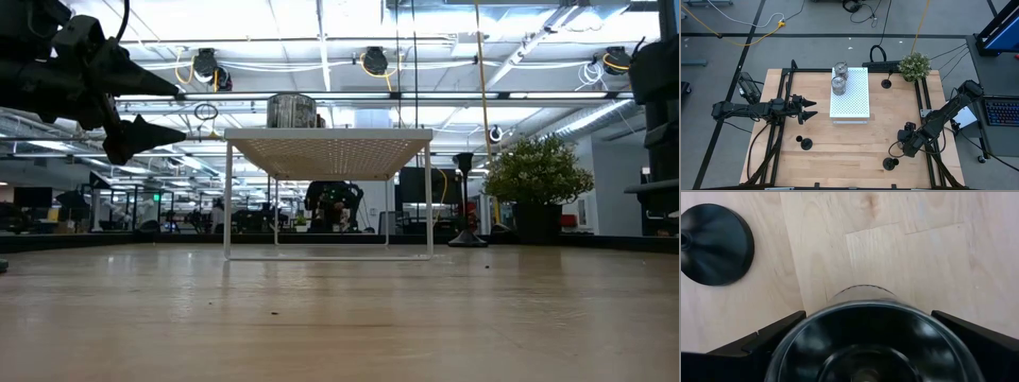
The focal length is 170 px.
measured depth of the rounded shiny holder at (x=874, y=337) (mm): 90
